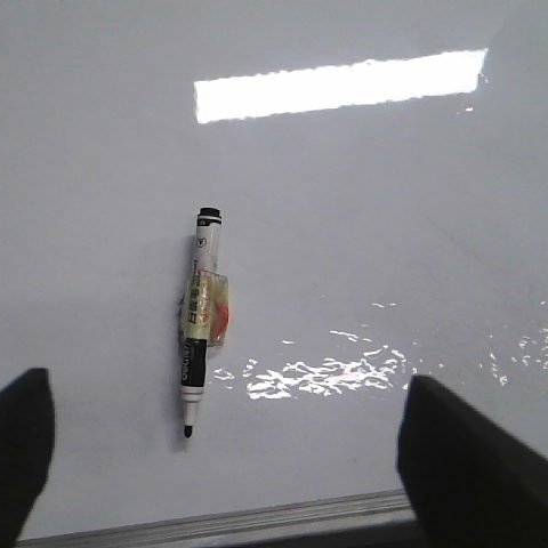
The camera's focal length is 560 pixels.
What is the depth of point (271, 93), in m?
0.391
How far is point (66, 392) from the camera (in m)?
0.345
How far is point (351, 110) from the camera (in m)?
0.393
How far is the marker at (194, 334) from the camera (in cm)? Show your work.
Physical size: about 13.5 cm
Endpoints: (184, 434), (207, 208)
Apparent size = sqrt((207 - 184)^2 + (434 - 208)^2) = 227 px
Depth = focal length * physical size / apparent size = 560 * 13.5 / 227 = 33.3 cm
